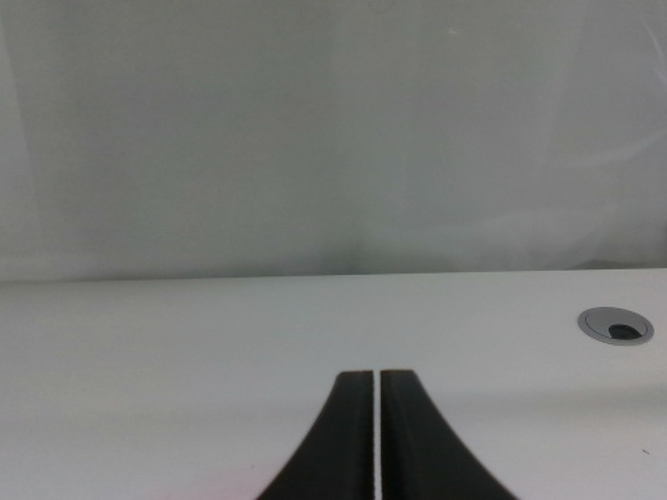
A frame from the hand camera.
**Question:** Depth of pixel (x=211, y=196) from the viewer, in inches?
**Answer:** approximately 23.1 in

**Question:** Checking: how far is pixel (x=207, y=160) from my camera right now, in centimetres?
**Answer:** approximately 57.2 cm

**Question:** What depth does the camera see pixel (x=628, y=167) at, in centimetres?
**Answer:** approximately 61.1 cm

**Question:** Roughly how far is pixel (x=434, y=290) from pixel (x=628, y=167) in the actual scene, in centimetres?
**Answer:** approximately 23.2 cm

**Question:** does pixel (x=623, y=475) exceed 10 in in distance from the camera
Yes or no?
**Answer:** yes

